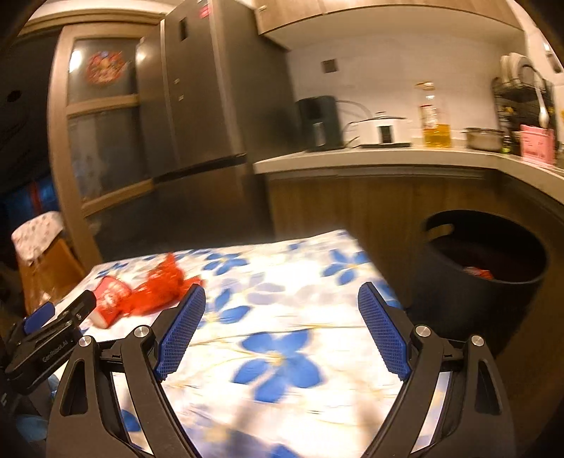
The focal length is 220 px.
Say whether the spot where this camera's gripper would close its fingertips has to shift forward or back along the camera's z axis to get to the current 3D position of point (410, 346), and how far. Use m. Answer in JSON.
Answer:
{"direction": "back", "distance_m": 0.067}

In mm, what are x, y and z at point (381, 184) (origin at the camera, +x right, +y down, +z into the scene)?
(363, -165, 712)

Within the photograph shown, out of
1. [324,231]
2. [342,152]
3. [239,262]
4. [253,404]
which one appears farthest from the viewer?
[324,231]

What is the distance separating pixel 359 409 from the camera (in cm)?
12.9

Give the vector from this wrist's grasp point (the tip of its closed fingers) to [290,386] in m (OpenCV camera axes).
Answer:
(0.008, 0.108, 0.035)

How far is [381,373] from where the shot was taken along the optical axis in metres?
0.160

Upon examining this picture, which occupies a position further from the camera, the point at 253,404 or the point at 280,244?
the point at 280,244

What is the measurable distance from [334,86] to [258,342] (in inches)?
53.99

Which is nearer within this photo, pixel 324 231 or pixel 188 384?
pixel 188 384

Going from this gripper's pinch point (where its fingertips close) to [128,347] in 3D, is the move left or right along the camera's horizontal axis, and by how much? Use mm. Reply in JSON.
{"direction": "left", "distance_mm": 57}

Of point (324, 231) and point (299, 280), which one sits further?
point (324, 231)

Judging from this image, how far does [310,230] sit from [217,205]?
1.395 feet

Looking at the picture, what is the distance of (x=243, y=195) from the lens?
0.868 m

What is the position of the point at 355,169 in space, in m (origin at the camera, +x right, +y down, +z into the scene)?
(0.273, -0.222, 0.739)

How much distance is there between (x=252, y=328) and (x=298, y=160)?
0.698m

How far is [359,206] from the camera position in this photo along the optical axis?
78.5 cm

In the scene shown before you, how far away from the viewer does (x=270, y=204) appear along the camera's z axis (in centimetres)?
97.6

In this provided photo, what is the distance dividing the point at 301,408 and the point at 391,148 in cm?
97.2

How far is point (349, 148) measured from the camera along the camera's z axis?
1081 mm

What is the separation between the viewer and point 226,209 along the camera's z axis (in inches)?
36.71

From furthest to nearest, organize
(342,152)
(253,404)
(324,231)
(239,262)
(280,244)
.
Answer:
(324,231), (342,152), (280,244), (239,262), (253,404)

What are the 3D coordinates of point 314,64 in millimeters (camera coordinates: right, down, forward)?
(216, -1053, 1071)

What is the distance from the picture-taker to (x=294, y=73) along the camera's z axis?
1.151 metres

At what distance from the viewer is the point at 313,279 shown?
1.128 ft

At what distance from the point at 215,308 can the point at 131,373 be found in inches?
9.85

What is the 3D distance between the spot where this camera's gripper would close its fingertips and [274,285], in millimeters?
212

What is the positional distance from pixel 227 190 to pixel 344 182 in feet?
1.556
